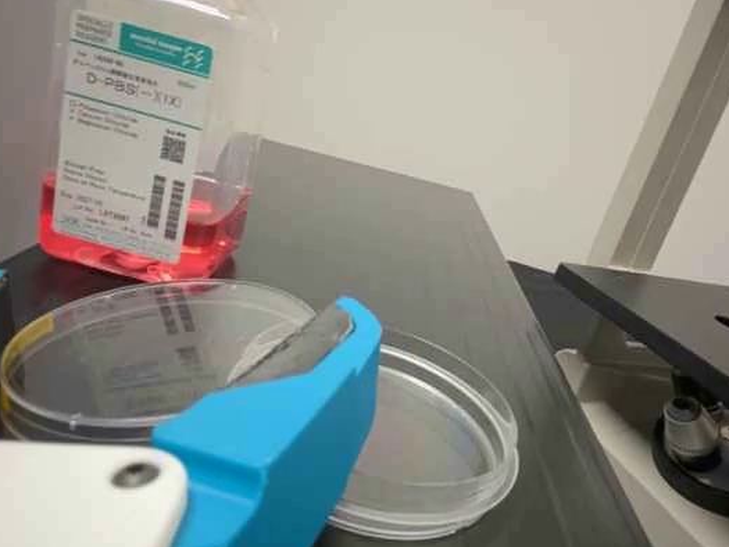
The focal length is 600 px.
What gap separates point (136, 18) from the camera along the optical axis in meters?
0.248

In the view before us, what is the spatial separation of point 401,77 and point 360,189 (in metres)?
0.482

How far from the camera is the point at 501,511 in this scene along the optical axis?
0.657 feet

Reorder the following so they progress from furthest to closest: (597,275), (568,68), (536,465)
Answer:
(568,68), (597,275), (536,465)

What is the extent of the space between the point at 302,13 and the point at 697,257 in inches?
31.46

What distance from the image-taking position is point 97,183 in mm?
271

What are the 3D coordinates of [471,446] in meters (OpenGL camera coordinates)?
(0.039, -0.062, -0.222)

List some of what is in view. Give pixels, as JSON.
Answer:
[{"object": "clear round lid", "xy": [122, 365]}, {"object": "clear petri dish", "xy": [449, 436]}]

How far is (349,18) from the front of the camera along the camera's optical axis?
997 mm

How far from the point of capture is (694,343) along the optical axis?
321mm

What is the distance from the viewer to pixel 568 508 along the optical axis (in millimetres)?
210

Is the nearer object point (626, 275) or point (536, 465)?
point (536, 465)

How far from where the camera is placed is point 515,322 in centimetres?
36.0

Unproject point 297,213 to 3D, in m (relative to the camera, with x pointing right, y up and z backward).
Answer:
(-0.052, 0.047, -0.465)

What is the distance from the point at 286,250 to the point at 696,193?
899 mm

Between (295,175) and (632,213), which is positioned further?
(295,175)

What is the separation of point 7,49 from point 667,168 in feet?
2.323

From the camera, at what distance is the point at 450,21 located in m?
0.963
